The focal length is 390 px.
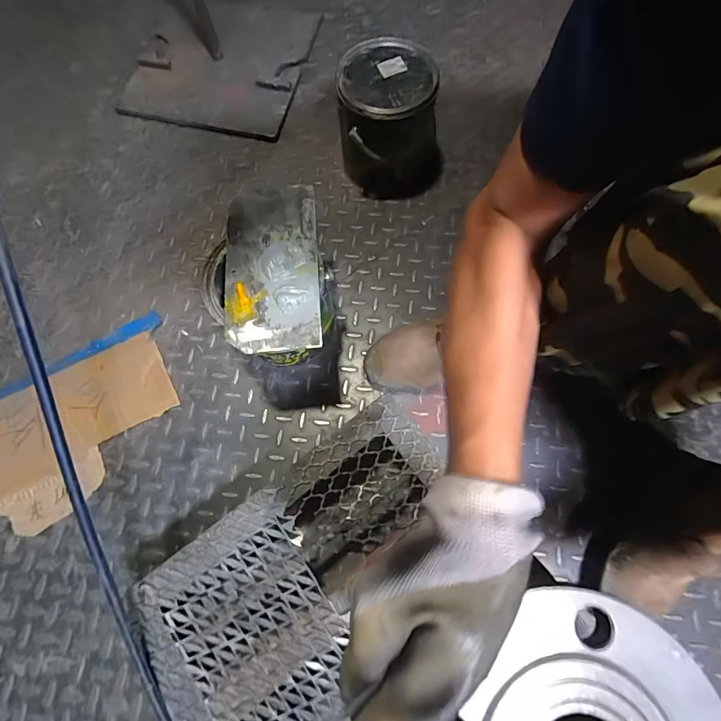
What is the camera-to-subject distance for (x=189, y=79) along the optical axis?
79.3 cm

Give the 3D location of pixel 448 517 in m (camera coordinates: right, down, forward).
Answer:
(0.045, 0.081, 0.201)

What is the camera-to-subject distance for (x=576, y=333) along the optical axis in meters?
0.271

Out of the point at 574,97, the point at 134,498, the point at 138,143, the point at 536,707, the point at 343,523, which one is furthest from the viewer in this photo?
the point at 138,143

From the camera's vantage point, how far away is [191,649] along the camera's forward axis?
439 millimetres

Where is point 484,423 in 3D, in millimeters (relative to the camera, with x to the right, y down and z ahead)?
(73, 37, 231)

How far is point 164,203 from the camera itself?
741mm

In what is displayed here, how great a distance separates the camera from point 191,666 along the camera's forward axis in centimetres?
43.4

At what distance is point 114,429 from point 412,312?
1.674 ft

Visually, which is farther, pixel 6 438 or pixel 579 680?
pixel 6 438

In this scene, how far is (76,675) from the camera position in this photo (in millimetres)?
521

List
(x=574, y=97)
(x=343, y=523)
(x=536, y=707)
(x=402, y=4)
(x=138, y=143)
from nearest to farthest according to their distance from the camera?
(x=536, y=707) → (x=574, y=97) → (x=343, y=523) → (x=138, y=143) → (x=402, y=4)

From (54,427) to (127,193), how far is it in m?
0.559

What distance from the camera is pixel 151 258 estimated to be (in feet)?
2.316

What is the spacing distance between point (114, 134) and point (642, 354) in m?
0.965

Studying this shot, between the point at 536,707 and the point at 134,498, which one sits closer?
the point at 536,707

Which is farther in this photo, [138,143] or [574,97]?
[138,143]

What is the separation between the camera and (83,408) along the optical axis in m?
0.622

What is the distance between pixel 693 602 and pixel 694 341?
53.4 centimetres

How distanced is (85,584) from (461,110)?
3.359 feet

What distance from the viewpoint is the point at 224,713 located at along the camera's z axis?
1.385 feet

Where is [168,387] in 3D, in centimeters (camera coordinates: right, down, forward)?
(-31.0, 4.4, 63.2)

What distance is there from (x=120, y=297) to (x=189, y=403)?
0.239 meters
